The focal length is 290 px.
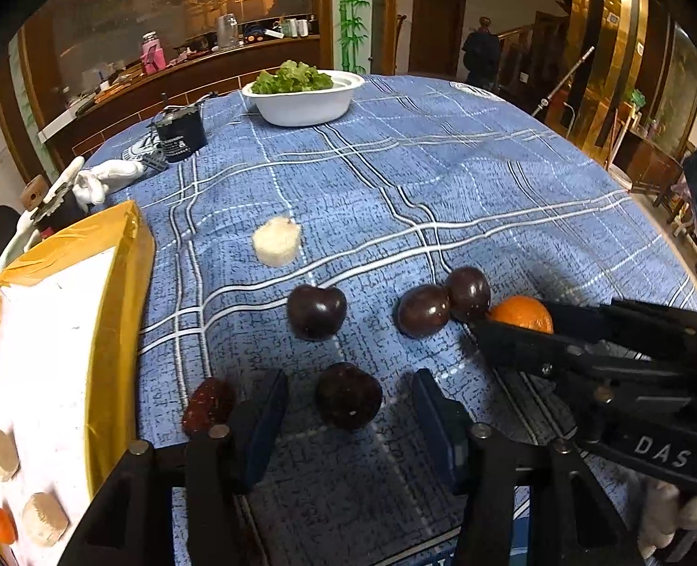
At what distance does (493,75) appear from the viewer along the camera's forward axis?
85.73 inches

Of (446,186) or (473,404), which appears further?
(446,186)

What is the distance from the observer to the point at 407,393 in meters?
0.120

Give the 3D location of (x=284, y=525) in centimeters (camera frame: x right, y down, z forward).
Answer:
(-2.6, 9.7, 8.2)

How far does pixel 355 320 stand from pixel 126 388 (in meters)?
0.126

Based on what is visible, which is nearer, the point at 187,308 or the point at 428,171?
the point at 187,308

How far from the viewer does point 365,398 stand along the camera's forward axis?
103 millimetres

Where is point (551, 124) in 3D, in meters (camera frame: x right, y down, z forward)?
(1.505, -1.218, 1.491)

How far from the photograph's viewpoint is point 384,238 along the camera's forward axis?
17.7 centimetres

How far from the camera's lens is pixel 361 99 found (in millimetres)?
368

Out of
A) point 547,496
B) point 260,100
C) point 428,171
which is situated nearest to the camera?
point 547,496

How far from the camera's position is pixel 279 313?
0.145 meters

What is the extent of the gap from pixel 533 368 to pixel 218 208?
22.3 cm

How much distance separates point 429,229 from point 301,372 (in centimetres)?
12.4

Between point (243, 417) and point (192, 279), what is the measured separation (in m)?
0.112

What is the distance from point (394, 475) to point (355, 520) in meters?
0.026

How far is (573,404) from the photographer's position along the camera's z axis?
66mm

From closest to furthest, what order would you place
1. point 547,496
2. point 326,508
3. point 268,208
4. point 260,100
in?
1. point 547,496
2. point 326,508
3. point 268,208
4. point 260,100

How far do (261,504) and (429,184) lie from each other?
240 mm

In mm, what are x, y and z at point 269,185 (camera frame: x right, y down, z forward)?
(-64, -80, 218)

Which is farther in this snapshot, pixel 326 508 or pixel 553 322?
pixel 553 322

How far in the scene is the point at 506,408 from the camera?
11.4 centimetres

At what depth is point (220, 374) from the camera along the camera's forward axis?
0.123m
